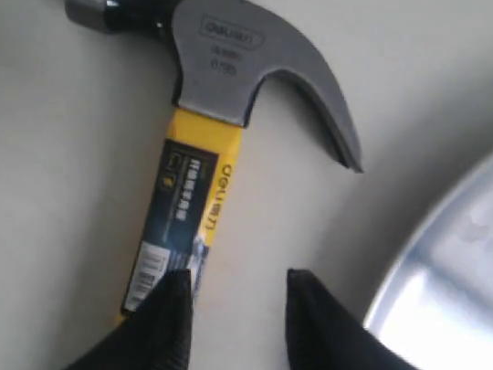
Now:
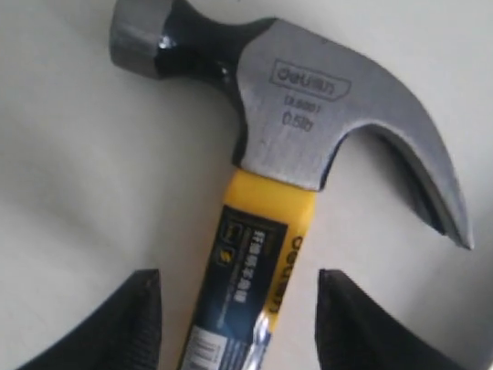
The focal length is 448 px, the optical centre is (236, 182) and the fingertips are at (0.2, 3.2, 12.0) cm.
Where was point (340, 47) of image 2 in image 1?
[255, 6]
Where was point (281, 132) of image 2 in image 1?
[210, 75]
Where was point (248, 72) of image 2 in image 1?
[181, 25]
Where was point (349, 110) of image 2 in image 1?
[264, 57]
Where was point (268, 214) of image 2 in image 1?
[203, 145]
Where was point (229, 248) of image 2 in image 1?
[171, 174]
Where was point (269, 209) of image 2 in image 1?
[203, 141]
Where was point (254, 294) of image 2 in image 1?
[192, 213]
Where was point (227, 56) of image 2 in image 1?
[163, 12]
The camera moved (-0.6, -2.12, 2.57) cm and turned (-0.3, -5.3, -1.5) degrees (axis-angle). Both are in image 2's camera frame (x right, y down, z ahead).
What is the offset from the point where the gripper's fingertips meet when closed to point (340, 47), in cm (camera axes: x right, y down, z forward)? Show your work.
Same point in image 1: (255, 6)
Lens distortion: small
Corrected for the turn = (255, 6) rotated by (0.3, 5.3, 1.5) degrees = (302, 3)
Disparity in y = 3 − 47 = -44 px
Pixels from centre = 3 − 182 = -179 px
Depth = (focal length × move down − pixels from centre × move ahead) ÷ disparity = (448 × (-2.12) − (-179) × 2.57) ÷ (-44) = (-949.76 − (-460.03)) ÷ (-44) = -489.73 ÷ (-44) = 11.1 cm
Right of the camera = (x − centre x) × depth ÷ focal length = (340 − 236) × 11.1 ÷ 448 = 2.6 cm
Down from the camera = (y − centre y) × depth ÷ focal length = (47 − 182) × 11.1 ÷ 448 = -3.3 cm
Offset = (right, down, depth) − fingertips = (2.6, -3.3, 11.1) − (0.2, 3.2, 12.0) = (2.4, -6.5, -0.9) cm
If I closed now, would that point be between the fingertips? no
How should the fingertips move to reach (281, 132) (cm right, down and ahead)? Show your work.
Same point in image 1: (210, 75)
Lens distortion: small
Corrected for the turn = (210, 75) rotated by (0.3, 5.3, 1.5) degrees = (254, 73)
Disparity in y = 73 − 132 = -59 px
Pixels from centre = 73 − 182 = -109 px
Depth = (focal length × move down − pixels from centre × move ahead) ÷ disparity = (448 × (-2.12) − (-109) × 2.57) ÷ (-59) = (-949.76 − (-280.13)) ÷ (-59) = -669.63 ÷ (-59) = 11.3 cm
Right of the camera = (x − centre x) × depth ÷ focal length = (281 − 236) × 11.3 ÷ 448 = 1.1 cm
Down from the camera = (y − centre y) × depth ÷ focal length = (132 − 182) × 11.3 ÷ 448 = -1.3 cm
Offset = (right, down, depth) − fingertips = (1.1, -1.3, 11.3) − (0.2, 3.2, 12.0) = (0.9, -4.5, -0.7) cm
If I closed now, would that point be between the fingertips? no
